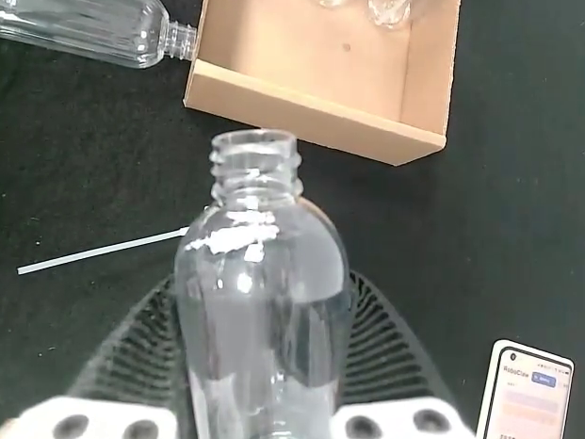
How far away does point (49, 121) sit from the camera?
0.758 feet

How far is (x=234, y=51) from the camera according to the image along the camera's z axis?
0.266m

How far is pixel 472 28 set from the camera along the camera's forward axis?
327mm

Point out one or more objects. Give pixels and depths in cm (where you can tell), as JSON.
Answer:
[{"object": "phone", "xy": [528, 392], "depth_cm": 30.9}, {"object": "uncapped clear bottle", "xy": [257, 268]}]

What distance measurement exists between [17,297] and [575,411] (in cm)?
38.5

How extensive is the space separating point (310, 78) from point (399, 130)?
0.077 metres

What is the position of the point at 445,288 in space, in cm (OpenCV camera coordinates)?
(10.7, 4.8, 29.6)

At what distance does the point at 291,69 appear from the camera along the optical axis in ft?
0.909

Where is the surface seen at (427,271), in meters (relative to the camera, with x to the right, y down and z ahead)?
(0.093, 0.036, 0.293)

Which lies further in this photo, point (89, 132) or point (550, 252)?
point (550, 252)

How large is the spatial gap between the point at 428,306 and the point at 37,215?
0.244 metres

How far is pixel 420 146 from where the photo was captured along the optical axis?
0.251 meters

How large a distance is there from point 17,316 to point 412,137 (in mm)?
230

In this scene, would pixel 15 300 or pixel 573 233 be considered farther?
pixel 573 233

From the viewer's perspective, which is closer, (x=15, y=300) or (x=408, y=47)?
(x=15, y=300)

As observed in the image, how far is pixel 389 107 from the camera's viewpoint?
0.965ft

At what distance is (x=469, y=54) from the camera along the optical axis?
0.324 m

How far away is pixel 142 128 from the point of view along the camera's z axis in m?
0.246
